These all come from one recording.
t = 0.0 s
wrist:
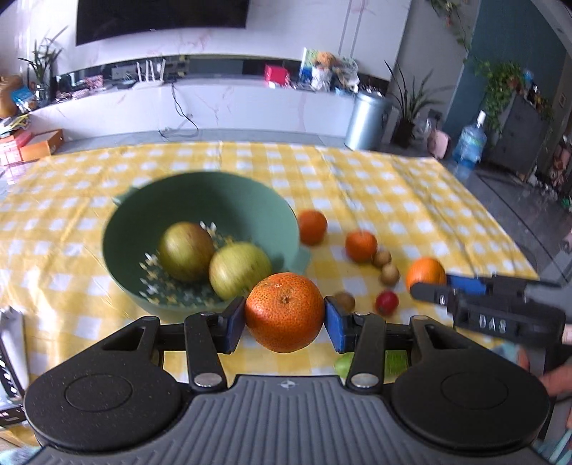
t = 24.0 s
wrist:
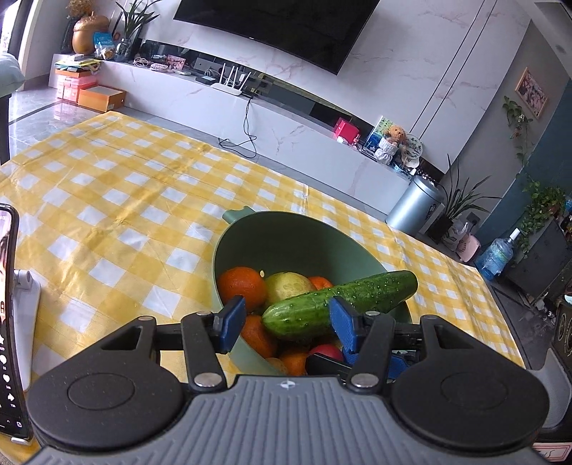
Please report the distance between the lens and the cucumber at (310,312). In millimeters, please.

195 millimetres.

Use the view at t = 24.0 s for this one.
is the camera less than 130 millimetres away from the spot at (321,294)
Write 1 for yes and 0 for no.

0

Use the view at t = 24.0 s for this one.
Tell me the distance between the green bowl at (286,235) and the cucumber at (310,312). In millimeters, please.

119 millimetres.

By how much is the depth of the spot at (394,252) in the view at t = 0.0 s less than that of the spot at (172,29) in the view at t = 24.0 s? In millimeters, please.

977 millimetres.

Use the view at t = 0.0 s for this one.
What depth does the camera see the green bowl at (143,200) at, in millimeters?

279 millimetres.

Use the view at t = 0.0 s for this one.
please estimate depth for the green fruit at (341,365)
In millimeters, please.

224 millimetres.

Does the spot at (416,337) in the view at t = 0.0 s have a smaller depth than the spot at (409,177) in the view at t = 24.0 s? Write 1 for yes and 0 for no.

1

